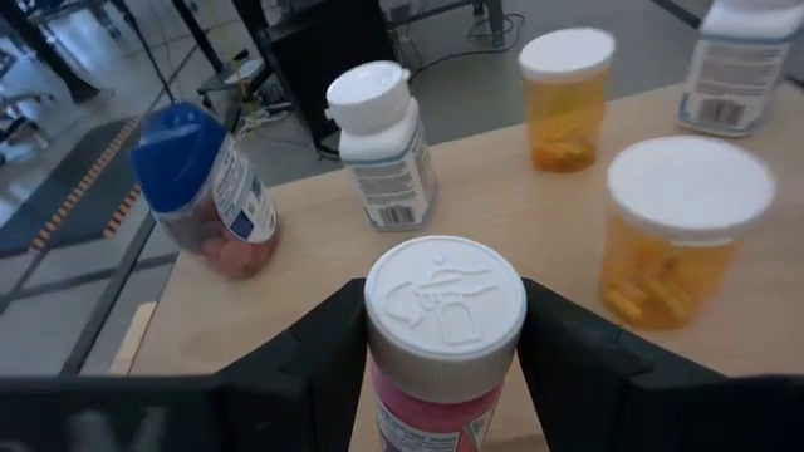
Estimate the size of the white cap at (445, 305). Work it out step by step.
Physical span ≈ 4.0 cm
Edges: (445, 236), (445, 402)
Span in pixels = 402 - 236 = 166 px
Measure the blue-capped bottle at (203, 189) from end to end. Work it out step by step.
Physical span ≈ 10.1 cm
Edges: (148, 116), (262, 268)
Span in pixels = sqrt((262 - 148)^2 + (268 - 116)^2) = 190 px
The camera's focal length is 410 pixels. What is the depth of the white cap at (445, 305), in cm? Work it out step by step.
Depth = focal length * physical span / span in pixels = 410 * 4.0 / 166 = 9.9 cm
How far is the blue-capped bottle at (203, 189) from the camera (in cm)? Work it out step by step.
Depth = focal length * physical span / span in pixels = 410 * 10.1 / 190 = 21.8 cm
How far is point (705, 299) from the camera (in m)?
0.156
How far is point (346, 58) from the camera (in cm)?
205.5
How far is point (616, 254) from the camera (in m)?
0.153
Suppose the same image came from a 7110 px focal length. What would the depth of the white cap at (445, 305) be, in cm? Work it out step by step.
Depth = focal length * physical span / span in pixels = 7110 * 4.0 / 166 = 171.3 cm
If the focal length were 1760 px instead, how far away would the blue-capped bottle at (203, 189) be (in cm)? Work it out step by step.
Depth = focal length * physical span / span in pixels = 1760 * 10.1 / 190 = 93.6 cm
